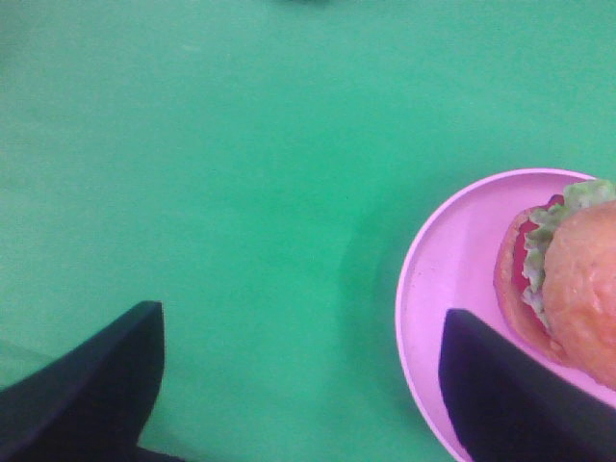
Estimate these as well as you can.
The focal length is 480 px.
Q1. In which direction and by how much should the end effector translate sideways to align with the pink plate seen at [452, 288] (cm)? Answer in a sentence.
A1. Relative to the jaws, the side-to-side position of the pink plate seen at [452, 288] is 9.7 centimetres to the right.

Q2. Would a 24 centimetres advance of the TCP along its approach vector fall short of the pink plate seen at [452, 288]?
A2. No.

Q3. How far in front of the tool tip does the burger seen at [569, 278] sit along the gripper's pointing direction, ignoring sideways offset (cm)? Answer in a sentence.
A3. The gripper's remaining advance to be level with the burger seen at [569, 278] is 11.0 centimetres.

